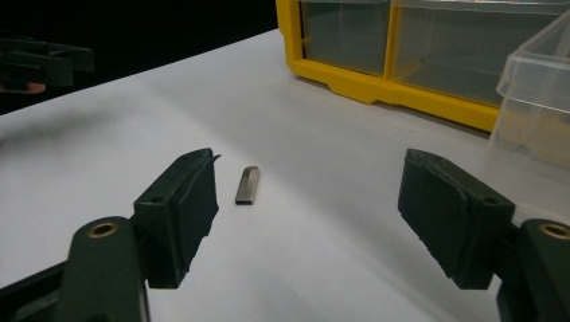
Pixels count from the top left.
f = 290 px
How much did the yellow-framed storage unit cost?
The photo doesn't show what it cost, so I can't tell.
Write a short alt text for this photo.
Open gripper near a small metallic object
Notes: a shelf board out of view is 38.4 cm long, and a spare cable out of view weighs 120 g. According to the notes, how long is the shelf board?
38.4 cm
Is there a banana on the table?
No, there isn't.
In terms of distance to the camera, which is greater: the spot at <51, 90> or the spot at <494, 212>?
The spot at <51, 90>.
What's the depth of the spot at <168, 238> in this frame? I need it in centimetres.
7.1cm.
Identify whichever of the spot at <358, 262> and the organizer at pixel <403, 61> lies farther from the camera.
The organizer at pixel <403, 61>.
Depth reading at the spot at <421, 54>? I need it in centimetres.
24.1cm.
